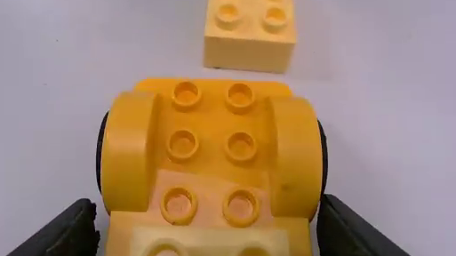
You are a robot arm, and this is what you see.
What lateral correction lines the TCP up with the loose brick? right: 1.5 cm
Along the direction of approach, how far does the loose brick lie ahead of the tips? roughly 5.3 cm
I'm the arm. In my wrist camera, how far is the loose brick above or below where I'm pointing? up: 4.1 cm
